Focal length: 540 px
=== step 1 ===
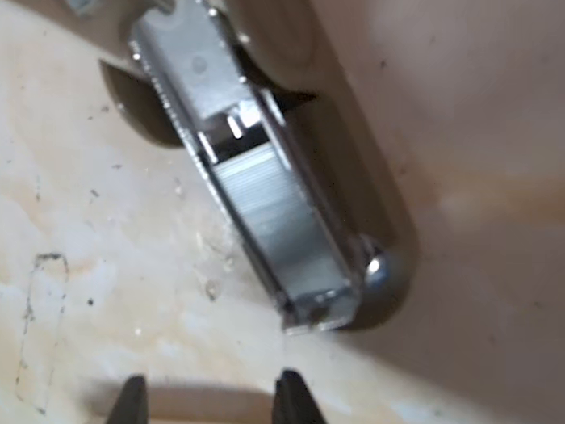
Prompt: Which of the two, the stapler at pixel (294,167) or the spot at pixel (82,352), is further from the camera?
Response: the spot at pixel (82,352)

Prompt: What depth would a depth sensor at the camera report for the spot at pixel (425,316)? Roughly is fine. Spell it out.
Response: eleven centimetres

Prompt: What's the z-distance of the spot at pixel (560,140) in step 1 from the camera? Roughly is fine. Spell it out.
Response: nine centimetres

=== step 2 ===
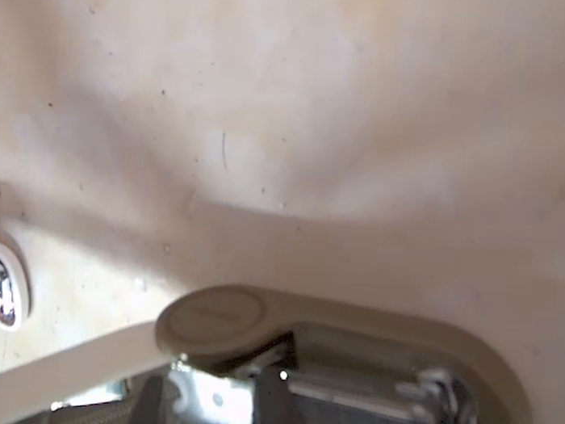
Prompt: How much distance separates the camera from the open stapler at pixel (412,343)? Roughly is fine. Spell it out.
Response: eleven centimetres

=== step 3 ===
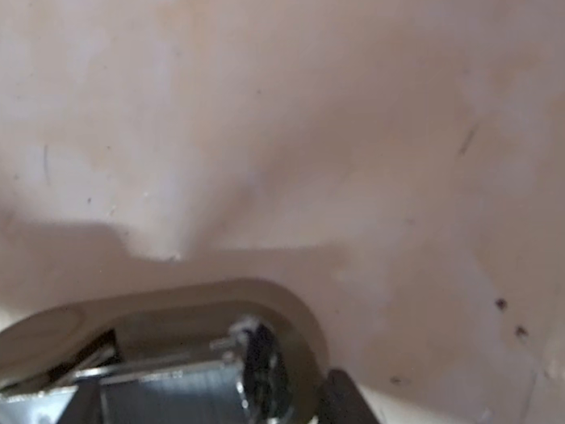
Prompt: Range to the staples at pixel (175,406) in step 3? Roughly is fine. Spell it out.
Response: ten centimetres

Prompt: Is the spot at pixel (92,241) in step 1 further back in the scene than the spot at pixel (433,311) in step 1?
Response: yes

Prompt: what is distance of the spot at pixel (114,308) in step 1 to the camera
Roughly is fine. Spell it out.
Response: fourteen centimetres

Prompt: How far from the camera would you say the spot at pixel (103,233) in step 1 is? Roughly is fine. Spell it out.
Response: thirteen centimetres

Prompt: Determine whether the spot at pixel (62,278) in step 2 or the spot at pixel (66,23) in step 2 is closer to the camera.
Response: the spot at pixel (66,23) in step 2

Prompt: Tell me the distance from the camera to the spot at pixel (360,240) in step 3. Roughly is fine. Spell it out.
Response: ten centimetres

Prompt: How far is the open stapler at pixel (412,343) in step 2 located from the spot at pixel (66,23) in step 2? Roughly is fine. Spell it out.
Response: ten centimetres

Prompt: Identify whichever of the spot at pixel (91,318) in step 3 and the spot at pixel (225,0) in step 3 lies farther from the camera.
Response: the spot at pixel (91,318) in step 3

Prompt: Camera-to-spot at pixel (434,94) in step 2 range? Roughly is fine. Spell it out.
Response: nine centimetres

